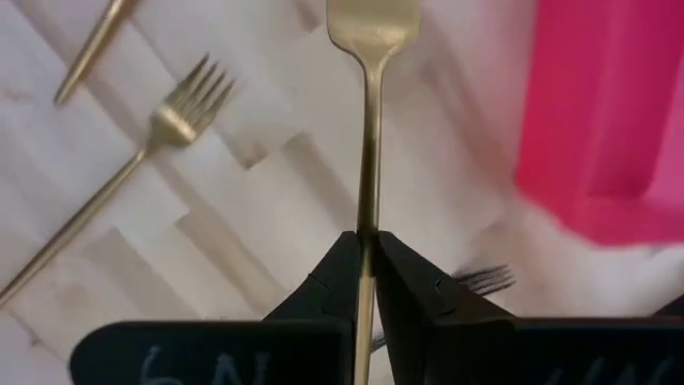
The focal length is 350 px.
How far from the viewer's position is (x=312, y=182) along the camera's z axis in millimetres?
221

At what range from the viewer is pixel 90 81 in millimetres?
194

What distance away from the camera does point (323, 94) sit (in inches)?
8.26

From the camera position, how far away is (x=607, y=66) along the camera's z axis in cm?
16.0

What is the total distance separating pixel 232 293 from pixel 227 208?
2.34 inches

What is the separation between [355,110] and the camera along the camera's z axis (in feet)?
0.702

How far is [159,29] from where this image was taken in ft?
0.630

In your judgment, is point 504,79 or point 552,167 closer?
point 552,167

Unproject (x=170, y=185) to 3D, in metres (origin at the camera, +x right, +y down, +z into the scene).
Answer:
(-0.103, -0.002, 0.212)

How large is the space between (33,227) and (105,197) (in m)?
0.047

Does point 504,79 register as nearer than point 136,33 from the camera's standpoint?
No

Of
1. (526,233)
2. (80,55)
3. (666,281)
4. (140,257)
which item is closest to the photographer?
(80,55)

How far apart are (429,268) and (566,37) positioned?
178mm

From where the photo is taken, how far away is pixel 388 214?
0.759 ft

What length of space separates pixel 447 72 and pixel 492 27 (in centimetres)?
3.8

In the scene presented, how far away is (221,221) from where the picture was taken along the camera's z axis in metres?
0.220

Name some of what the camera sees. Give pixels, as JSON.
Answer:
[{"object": "gold fork", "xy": [368, 127]}]

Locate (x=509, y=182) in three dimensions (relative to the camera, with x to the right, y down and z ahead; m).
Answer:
(0.115, -0.005, 0.236)
